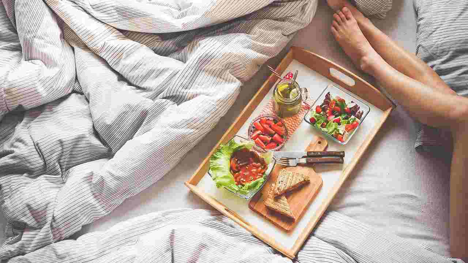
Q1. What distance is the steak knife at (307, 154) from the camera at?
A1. The camera sees the steak knife at (307, 154) at a depth of 61.5 in.

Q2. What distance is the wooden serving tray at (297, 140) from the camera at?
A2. The camera sees the wooden serving tray at (297, 140) at a depth of 63.5 in.

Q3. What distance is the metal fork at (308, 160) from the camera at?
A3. The camera sees the metal fork at (308, 160) at a depth of 61.5 in.

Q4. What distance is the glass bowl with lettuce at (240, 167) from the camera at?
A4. The camera sees the glass bowl with lettuce at (240, 167) at a depth of 61.0 in.

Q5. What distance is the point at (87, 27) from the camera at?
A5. The camera sees the point at (87, 27) at a depth of 63.5 in.

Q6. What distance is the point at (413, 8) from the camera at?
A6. The camera sees the point at (413, 8) at a depth of 70.1 in.

